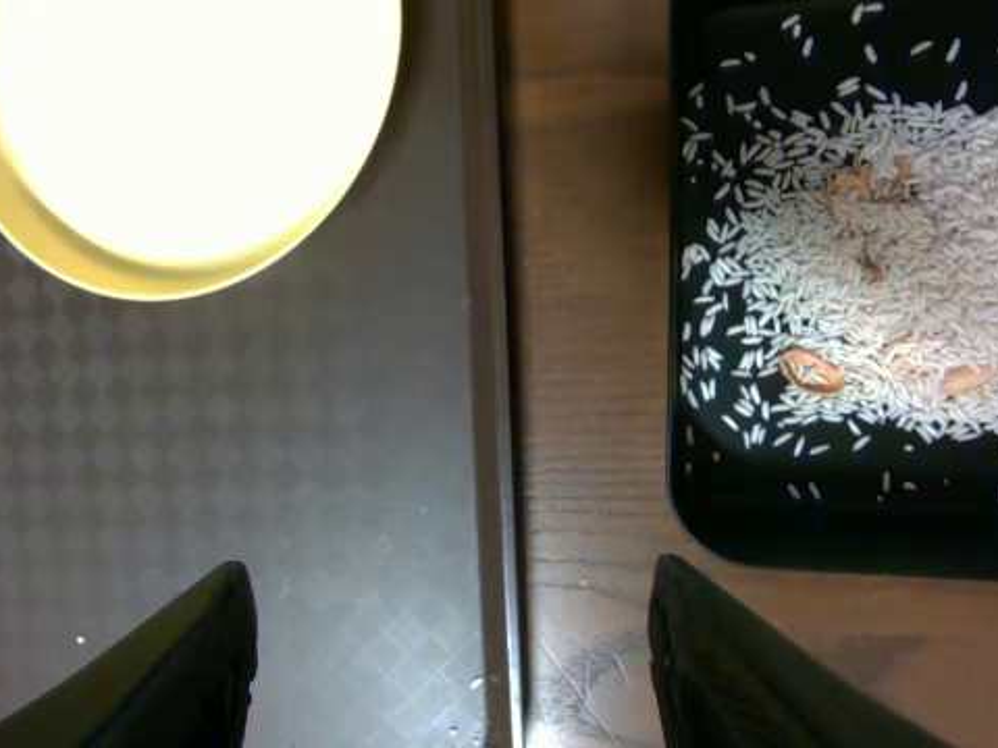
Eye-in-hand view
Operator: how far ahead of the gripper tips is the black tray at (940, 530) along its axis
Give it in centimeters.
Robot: Approx. 10.5 cm
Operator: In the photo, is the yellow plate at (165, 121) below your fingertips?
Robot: No
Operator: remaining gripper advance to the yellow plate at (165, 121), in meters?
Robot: Approx. 0.205 m
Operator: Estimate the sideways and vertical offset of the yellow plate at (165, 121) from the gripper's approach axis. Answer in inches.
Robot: Left 4.2 in, up 2.0 in
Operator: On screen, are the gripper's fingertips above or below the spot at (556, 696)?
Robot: Above
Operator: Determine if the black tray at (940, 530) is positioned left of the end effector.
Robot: No
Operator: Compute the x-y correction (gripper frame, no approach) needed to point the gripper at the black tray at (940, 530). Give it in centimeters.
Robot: Right 16.2 cm, down 6.6 cm
